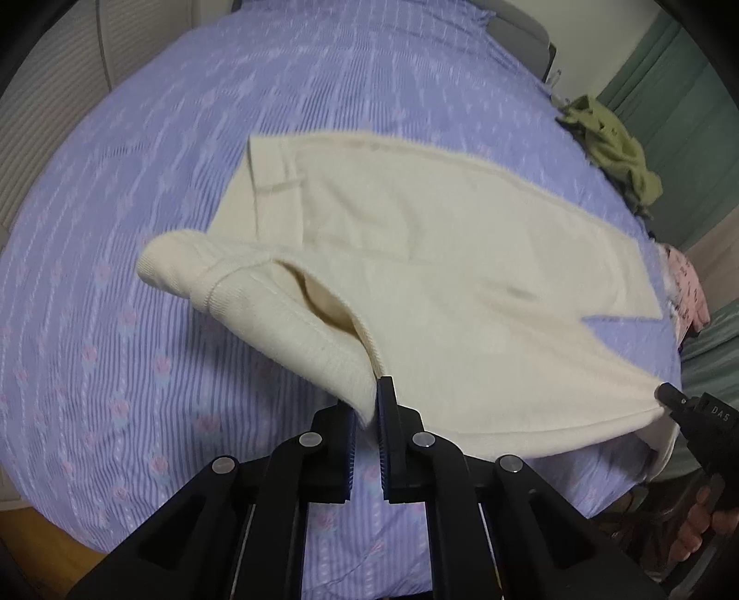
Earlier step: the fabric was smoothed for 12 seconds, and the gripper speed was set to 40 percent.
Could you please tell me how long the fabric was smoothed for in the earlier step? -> The fabric was smoothed for 12 seconds.
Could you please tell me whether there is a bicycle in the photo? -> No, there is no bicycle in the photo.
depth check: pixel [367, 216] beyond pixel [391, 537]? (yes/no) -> Yes.
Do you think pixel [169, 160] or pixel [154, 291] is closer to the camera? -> Pixel [154, 291].
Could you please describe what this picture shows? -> A black gripper is holding the edge of a cream-coloured piece of fabric spread over a lavender striped floral sheet, while a second gripper, held by a hand, grasps the fabric at the right.
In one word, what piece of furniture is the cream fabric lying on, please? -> Bed
